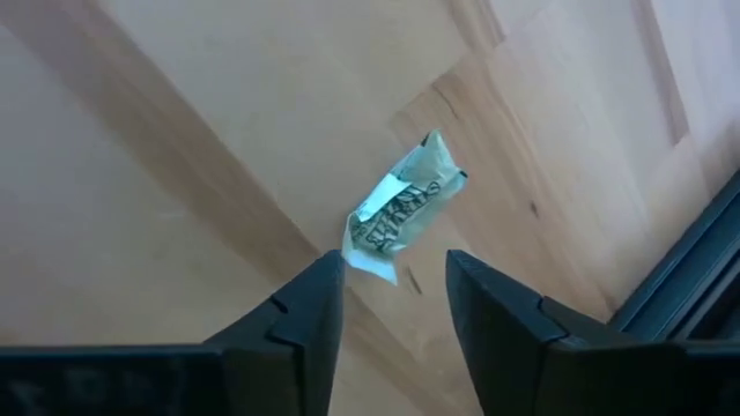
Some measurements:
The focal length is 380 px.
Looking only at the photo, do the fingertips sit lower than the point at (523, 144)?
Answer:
yes
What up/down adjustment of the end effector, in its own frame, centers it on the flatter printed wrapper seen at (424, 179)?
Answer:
2.0 centimeters up
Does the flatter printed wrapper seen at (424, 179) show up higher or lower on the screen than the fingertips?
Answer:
higher
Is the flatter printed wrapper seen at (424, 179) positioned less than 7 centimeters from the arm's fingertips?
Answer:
yes
